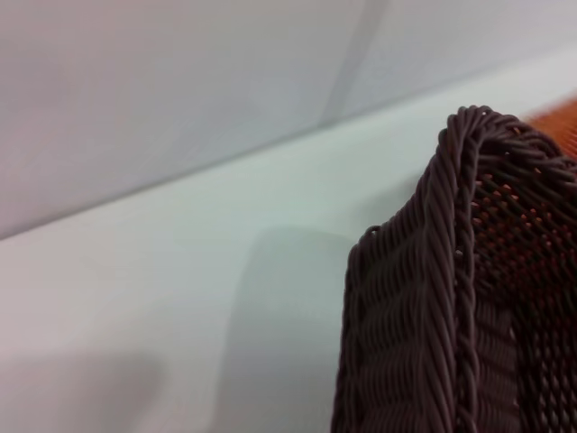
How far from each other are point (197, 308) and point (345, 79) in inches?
9.61

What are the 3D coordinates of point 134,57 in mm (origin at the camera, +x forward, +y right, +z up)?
(350, -93, 102)

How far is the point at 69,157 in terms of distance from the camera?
0.39 metres

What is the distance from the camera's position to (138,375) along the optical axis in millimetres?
384

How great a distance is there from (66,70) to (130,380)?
8.16 inches

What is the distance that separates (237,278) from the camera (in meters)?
0.44

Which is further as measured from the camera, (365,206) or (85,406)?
(365,206)

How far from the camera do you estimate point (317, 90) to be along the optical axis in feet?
1.61

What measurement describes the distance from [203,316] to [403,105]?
12.82 inches

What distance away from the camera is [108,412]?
367 mm

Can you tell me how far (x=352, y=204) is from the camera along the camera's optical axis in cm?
50.3

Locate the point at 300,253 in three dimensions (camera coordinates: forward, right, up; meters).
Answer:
(0.462, 0.015, -0.029)

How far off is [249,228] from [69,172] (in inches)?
5.83

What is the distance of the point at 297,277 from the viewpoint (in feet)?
1.47

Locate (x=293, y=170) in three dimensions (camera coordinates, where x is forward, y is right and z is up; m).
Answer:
(0.515, 0.010, 0.046)

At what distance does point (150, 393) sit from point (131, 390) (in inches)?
0.51

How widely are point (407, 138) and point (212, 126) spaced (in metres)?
0.22

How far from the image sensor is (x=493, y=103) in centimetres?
62.3

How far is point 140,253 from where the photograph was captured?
0.44 m
